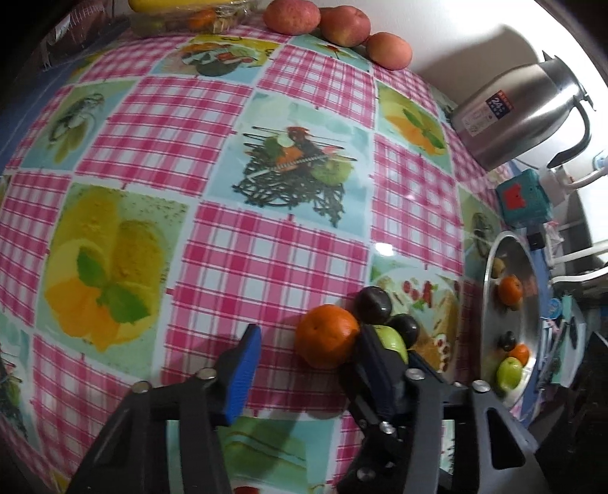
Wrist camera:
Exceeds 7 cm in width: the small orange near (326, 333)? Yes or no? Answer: No
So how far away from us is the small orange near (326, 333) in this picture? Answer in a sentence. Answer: As far as I can tell, the small orange near (326, 333) is 11.2 cm from the camera.
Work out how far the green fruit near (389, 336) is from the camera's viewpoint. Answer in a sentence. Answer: From the lens, the green fruit near (389, 336) is about 12.3 cm away.
